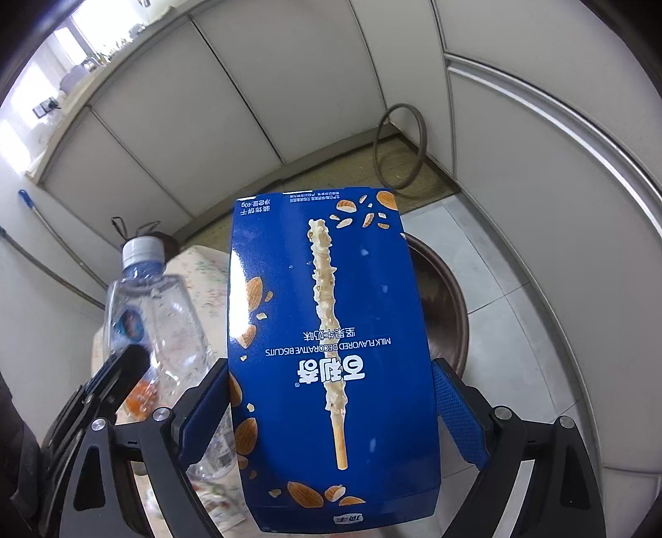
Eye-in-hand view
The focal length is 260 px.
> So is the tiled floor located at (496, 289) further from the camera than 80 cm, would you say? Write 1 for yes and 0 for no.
0
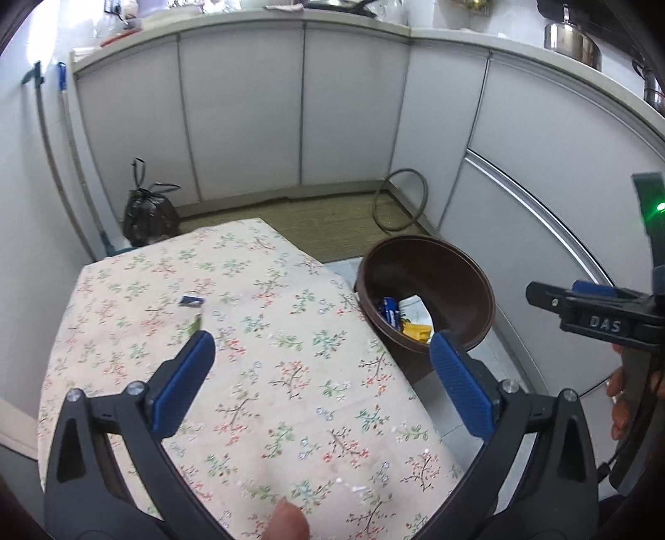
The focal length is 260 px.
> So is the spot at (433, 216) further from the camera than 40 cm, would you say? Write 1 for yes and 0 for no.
1
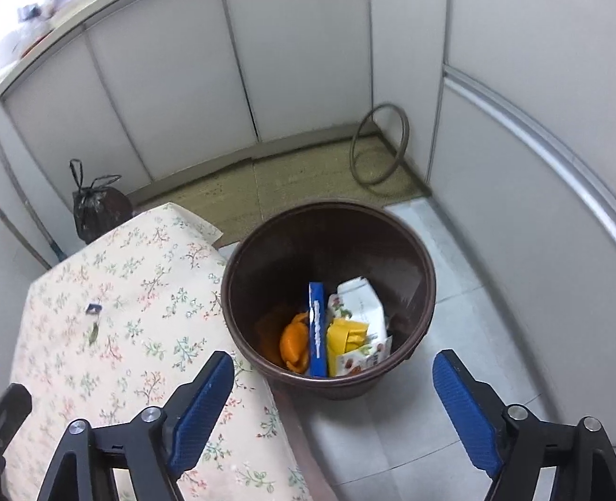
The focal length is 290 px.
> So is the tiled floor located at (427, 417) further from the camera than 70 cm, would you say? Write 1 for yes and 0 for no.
0
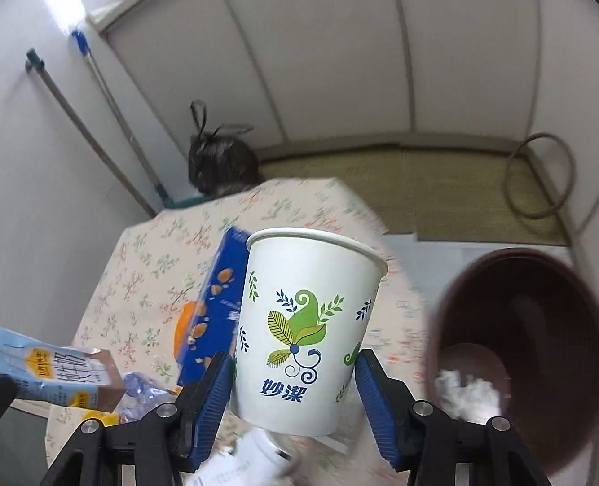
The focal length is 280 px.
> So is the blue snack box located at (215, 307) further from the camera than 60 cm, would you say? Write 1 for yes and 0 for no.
0
